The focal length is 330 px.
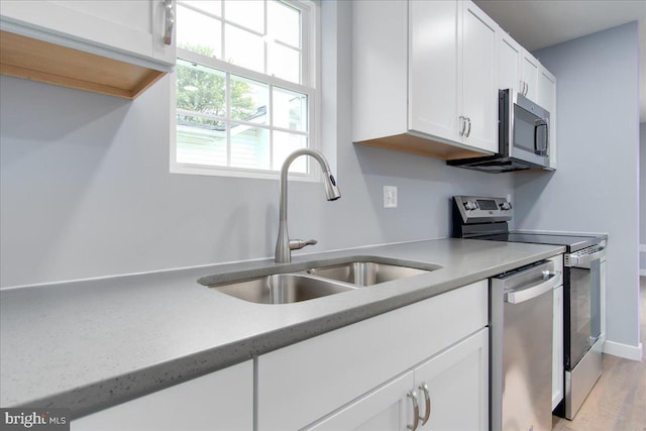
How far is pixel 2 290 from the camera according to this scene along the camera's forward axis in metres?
0.83

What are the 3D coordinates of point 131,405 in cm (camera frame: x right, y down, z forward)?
(-26, 26, 45)

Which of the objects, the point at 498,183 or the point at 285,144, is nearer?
the point at 285,144

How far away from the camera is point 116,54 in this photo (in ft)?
2.38

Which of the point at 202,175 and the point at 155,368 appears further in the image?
the point at 202,175

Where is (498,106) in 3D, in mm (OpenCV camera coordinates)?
(1082, -673, 2068)

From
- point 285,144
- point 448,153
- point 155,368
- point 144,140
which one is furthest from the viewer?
point 448,153

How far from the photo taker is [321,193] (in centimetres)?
155

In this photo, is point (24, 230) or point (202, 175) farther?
point (202, 175)

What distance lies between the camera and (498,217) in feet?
8.45

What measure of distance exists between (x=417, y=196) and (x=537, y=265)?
0.76 metres

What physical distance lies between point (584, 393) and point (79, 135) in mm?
2822

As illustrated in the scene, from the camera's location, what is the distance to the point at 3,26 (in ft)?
1.98

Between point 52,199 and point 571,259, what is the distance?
7.56 ft

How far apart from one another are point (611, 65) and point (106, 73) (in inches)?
137

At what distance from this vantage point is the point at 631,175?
2.57 metres

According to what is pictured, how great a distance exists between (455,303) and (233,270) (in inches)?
28.6

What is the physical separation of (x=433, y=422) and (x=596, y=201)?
2.71 meters

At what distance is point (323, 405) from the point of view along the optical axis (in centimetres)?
68

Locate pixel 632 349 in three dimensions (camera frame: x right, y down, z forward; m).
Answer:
(2.38, 1.03, 2.58)

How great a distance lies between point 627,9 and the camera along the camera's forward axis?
240 centimetres

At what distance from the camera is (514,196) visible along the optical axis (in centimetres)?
319

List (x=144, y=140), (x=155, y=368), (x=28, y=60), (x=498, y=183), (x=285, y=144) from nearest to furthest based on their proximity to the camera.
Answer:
(x=155, y=368) < (x=28, y=60) < (x=144, y=140) < (x=285, y=144) < (x=498, y=183)
